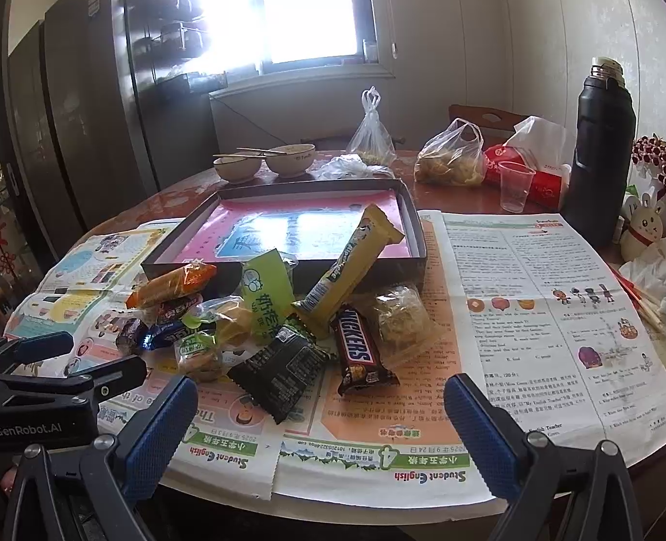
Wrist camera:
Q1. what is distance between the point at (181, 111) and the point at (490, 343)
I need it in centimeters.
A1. Looks like 135.5 centimeters.

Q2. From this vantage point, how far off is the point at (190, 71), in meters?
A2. Depth: 0.885 meters.

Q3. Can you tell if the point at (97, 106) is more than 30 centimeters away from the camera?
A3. yep

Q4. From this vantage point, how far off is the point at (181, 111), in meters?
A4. 1.035 meters from the camera.

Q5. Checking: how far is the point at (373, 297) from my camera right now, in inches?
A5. I'd say 9.4 inches.

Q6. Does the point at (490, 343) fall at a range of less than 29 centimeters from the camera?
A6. yep

